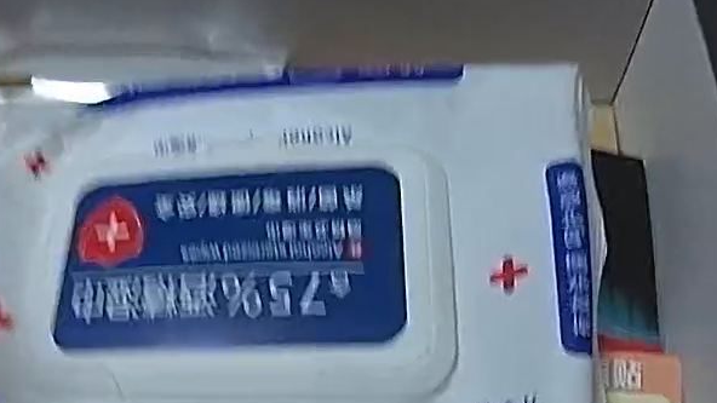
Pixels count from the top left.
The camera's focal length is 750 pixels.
What's the actual width across the blue label at x=258, y=258?
a) 10 mm
b) 20 mm
c) 40 mm

c

Let me know the depth of the blue label at x=258, y=258.
a) 327 mm
b) 39 mm
c) 79 mm
d) 161 mm

d

